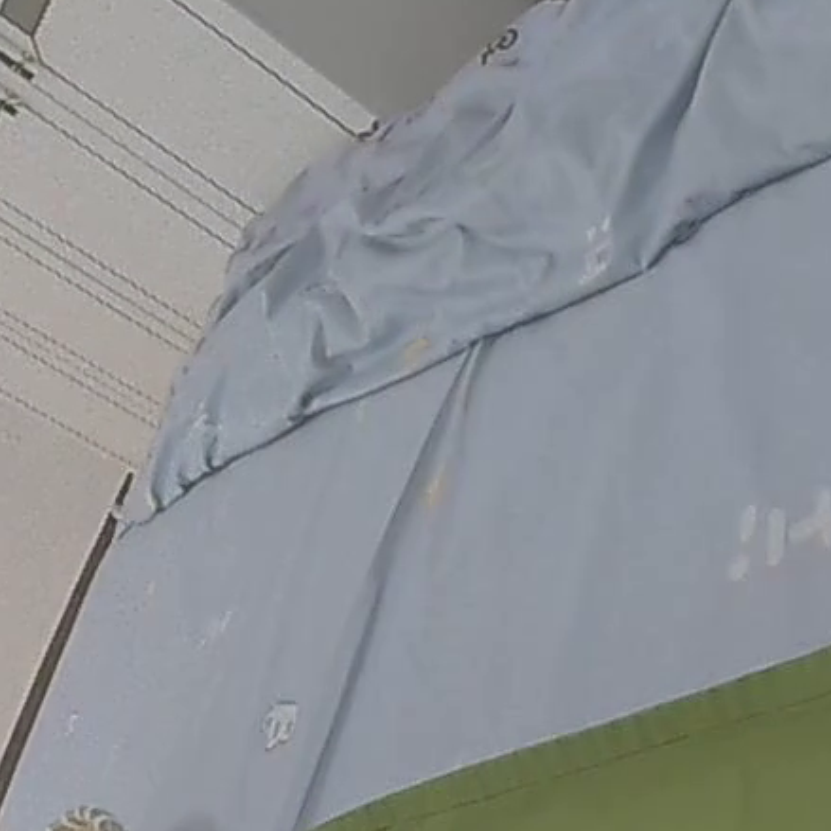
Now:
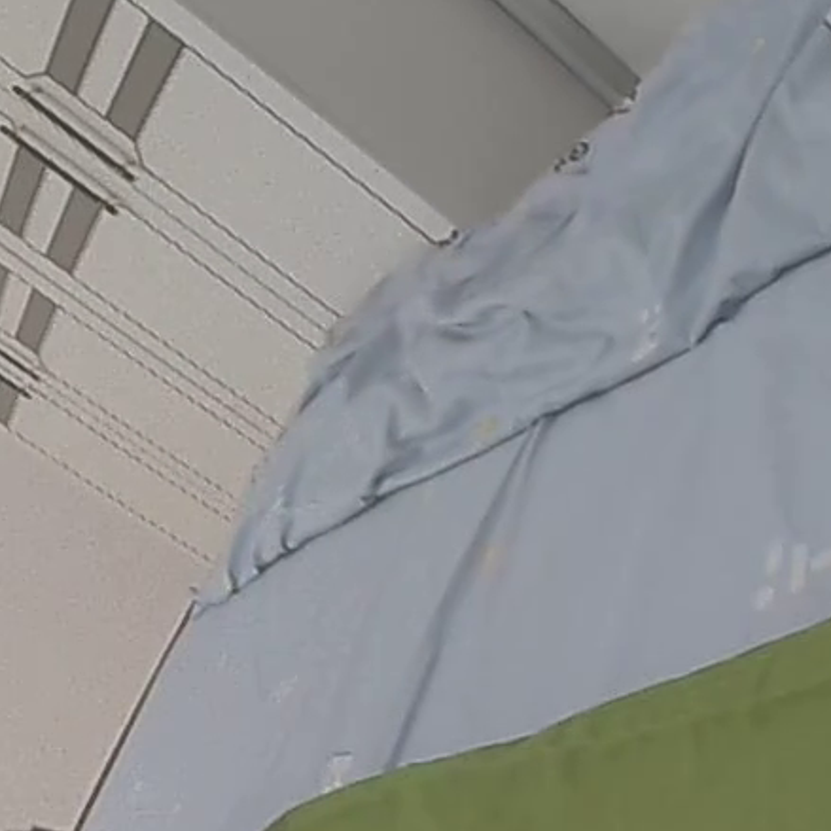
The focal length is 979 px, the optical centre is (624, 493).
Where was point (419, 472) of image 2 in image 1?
[349, 392]
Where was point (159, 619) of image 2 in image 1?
[83, 527]
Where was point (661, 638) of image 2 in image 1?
[627, 605]
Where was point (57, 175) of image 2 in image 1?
out of view
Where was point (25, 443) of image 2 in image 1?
out of view
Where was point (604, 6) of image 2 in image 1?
out of view
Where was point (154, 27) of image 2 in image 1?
out of view
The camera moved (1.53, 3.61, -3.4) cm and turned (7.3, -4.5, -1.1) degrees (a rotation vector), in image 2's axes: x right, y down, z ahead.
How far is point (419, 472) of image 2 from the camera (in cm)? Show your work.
In image 1: (349, 392)
Lens distortion: small
Without the rotation = (349, 392) rotated by (-7.3, 4.5, 1.1) degrees = (432, 513)
Disparity in y = 513 - 472 = 41 px
Pixels from centre = 513 - 493 = 20 px
Depth = (focal length * move down - pixels from centre * move ahead) / disparity = (979 * 3.61 - 20 * (-3.4)) / 41 = (3534.19 - (-68)) / 41 = 3602.19 / 41 = 87.9 cm
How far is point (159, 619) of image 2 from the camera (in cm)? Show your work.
In image 1: (83, 527)
Lens distortion: too large to triangulate
Depth ~ 262.5 cm
